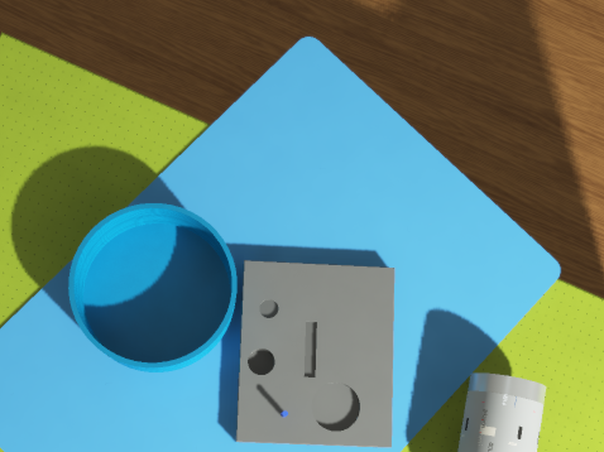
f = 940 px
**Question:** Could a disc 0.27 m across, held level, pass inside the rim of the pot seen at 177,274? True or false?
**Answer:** False

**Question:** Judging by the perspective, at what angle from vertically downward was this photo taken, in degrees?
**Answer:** 14 degrees

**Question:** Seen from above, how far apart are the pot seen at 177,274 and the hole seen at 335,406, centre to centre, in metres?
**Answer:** 0.18 m

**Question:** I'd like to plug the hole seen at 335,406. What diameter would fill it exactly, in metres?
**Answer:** 0.04 m

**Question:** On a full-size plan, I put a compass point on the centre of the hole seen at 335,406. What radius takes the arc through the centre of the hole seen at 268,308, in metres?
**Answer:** 0.10 m

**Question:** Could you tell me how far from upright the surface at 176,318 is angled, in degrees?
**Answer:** 90 degrees

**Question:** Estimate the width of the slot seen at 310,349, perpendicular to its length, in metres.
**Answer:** 0.01 m

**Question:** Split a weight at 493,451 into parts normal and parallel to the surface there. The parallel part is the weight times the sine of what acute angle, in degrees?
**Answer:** 21 degrees

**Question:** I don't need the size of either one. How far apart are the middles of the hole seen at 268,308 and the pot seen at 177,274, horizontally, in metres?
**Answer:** 0.09 m

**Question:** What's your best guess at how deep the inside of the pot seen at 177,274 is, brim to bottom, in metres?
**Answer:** 0.05 m

